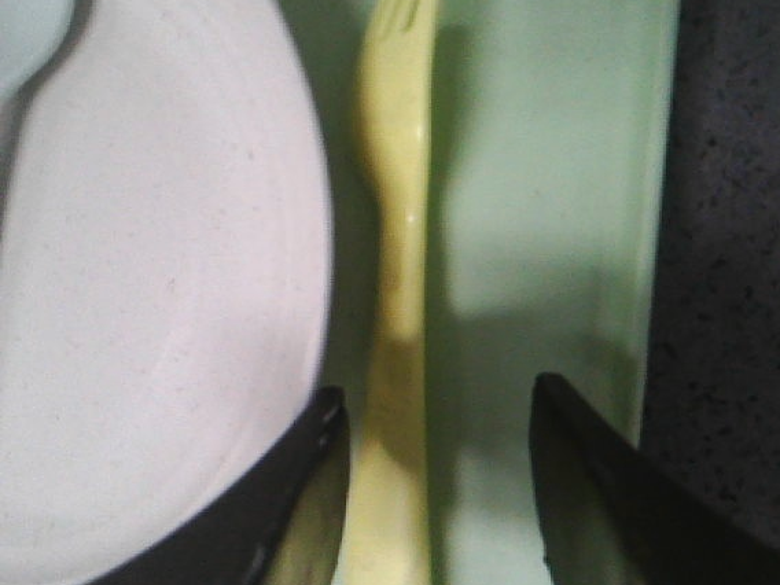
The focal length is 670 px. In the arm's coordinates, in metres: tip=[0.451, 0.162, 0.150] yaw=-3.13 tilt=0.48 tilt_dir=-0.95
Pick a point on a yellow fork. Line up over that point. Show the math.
Yellow fork: at (386, 552)
Spot straight below the gripper: (486, 403)
Gap right in the picture ≈ -0.020 m
Gap up in the picture ≈ -0.029 m
Picture right, in the arm's axes = (cos(yaw), sin(yaw)) = (cos(-3.13), sin(-3.13)) = (-1.000, -0.012)
Picture up, in the arm's axes = (-sin(yaw), cos(yaw)) = (0.012, -1.000)
Move = gap right × picture right + gap up × picture up = -0.020 × (-1.000, -0.012) + (-0.029) × (0.012, -1.000) = (0.020, 0.029) m
Goal = tip + move = (0.451, 0.162) + (0.020, 0.029) = (0.471, 0.191) m
Distance to move = √(0.020² + 0.029²) = 0.035 m
Lined up before the move (within 0.02 m)? 0.035 ≥ 0.02, so no
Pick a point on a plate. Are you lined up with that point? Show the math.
Plate: at (166, 243)
Spot straight below the gripper: (486, 403)
Gap right in the picture ≈ -0.072 m
Gap up in the picture ≈ 0.036 m
Picture right, in the arm's axes = (cos(yaw), sin(yaw)) = (cos(-3.13), sin(-3.13)) = (-1.000, -0.012)
Picture up, in the arm's axes = (-sin(yaw), cos(yaw)) = (0.012, -1.000)
Move = gap right × picture right + gap up × picture up = -0.072 × (-1.000, -0.012) + 0.036 × (0.012, -1.000) = (0.072, -0.035) m
Goal = tip + move = (0.451, 0.162) + (0.072, -0.035) = (0.523, 0.127) m
Distance to move = √(0.072² + (-0.035)²) = 0.080 m
Lined up (within 0.02 m)? 0.080 ≥ 0.02, so no
